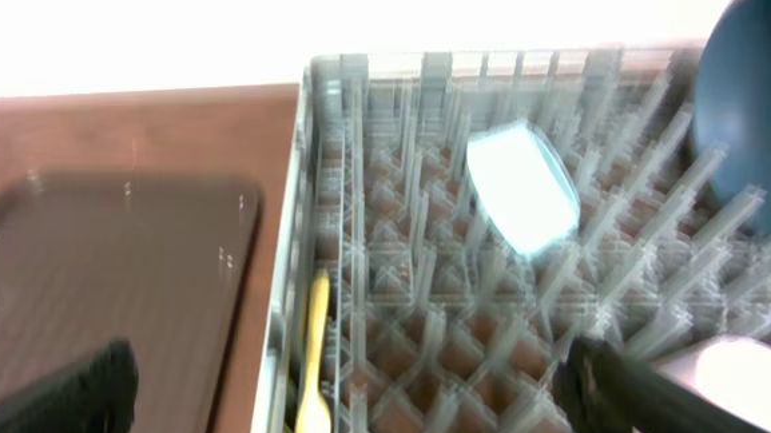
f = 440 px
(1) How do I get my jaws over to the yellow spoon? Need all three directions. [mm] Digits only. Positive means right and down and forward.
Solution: (-20, 179, 143)
